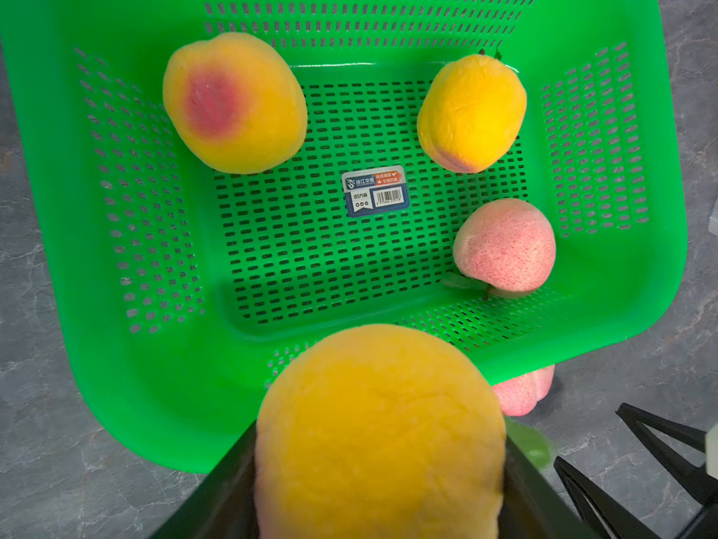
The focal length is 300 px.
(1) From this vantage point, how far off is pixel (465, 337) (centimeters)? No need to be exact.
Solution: Estimated at 20 cm.
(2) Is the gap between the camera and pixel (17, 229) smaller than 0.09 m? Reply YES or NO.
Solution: NO
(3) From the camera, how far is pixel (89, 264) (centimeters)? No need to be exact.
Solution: I'd say 13 cm.
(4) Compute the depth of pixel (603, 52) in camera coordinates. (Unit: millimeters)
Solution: 225 mm from the camera.
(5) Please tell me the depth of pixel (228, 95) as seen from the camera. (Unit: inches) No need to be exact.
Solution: It's roughly 6 in from the lens.
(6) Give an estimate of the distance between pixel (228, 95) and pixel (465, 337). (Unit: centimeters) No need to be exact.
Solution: approx 20 cm
